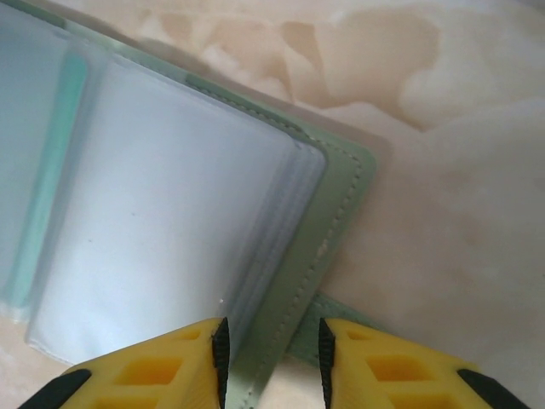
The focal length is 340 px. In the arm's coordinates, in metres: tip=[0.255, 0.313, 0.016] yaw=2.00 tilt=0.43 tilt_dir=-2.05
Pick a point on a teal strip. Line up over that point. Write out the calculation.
Teal strip: pixel (51, 187)
Going straight down, the gripper lands at: (280, 325)
Gap right in the image: about -0.073 m
Gap up in the image: about 0.040 m
Image right, in the arm's axes = (cos(yaw), sin(yaw)) = (cos(2.00), sin(2.00)) = (-0.416, 0.909)
Image up, in the arm's axes = (-sin(yaw), cos(yaw)) = (-0.909, -0.416)
Move = gap right * image right + gap up * image up = -0.073 * (-0.416, 0.909) + 0.040 * (-0.909, -0.416) = (-0.006, -0.083) m
Target = tip + move = (0.255, 0.313) + (-0.006, -0.083) = (0.249, 0.230) m
Distance to move = sqrt((-0.006)^2 + (-0.083)^2) = 0.083 m
Lined up before the move (within 0.02 m)? 0.083 >= 0.02, so no
